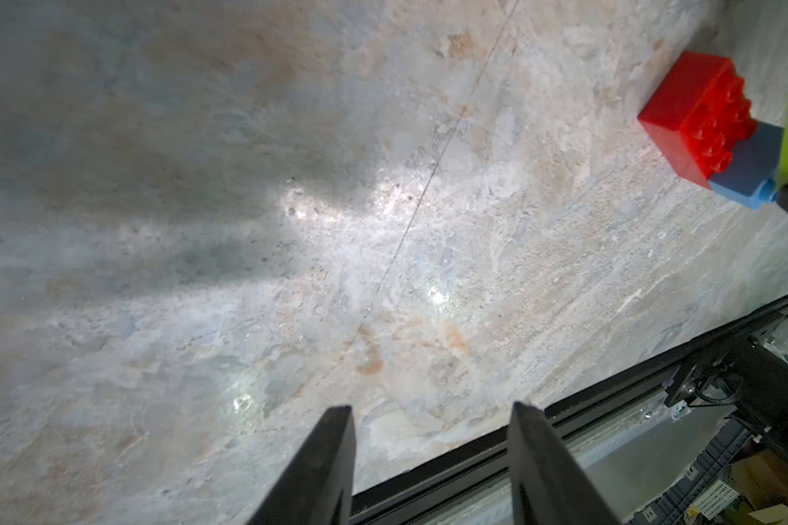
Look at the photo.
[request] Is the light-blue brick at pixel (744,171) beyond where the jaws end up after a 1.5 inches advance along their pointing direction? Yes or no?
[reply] Yes
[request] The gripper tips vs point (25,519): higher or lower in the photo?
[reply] Higher
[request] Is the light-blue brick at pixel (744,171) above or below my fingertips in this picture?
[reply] Above
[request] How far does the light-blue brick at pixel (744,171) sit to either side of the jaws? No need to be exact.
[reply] Right by 6 inches
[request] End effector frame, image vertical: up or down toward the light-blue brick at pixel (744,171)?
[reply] Up
